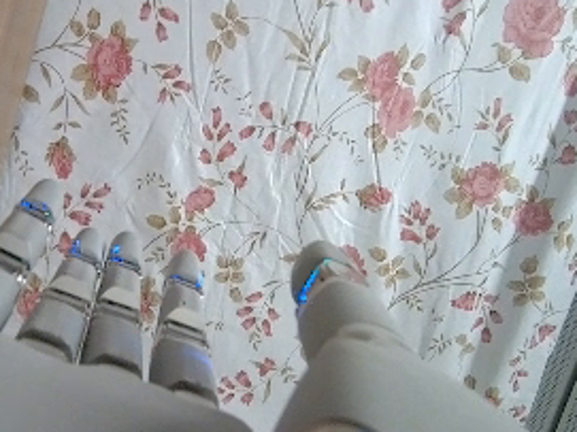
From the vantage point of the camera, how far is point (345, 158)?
0.673 meters

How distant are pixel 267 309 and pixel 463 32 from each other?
40.1 centimetres

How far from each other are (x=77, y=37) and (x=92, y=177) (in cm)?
15.2

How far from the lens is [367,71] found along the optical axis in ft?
2.201

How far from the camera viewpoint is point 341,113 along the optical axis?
0.664 metres

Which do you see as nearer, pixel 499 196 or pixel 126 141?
pixel 126 141

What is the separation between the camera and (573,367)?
1.448 metres

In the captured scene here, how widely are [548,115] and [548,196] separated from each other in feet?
0.334

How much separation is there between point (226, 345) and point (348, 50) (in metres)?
0.378

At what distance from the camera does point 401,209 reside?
2.337 feet

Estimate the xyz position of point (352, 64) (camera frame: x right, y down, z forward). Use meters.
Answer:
(0.067, -0.172, 0.662)

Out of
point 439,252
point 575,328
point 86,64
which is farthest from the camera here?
point 575,328

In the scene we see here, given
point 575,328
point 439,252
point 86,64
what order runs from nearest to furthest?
point 86,64 < point 439,252 < point 575,328

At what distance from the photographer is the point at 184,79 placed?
1.887ft

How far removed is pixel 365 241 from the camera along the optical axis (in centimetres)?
69.8

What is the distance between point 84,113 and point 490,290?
23.97 inches

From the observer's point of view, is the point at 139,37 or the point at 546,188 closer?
the point at 139,37

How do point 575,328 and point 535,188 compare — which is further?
point 575,328

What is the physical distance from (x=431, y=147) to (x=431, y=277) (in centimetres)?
16.1

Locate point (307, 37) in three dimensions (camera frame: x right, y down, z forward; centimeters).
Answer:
(1.4, -20.1, 63.4)

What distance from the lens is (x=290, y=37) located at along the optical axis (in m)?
0.626

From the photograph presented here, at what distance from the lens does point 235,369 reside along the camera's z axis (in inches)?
25.26

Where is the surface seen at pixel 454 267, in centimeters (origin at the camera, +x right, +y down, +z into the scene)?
(20.6, 6.7, 75.0)
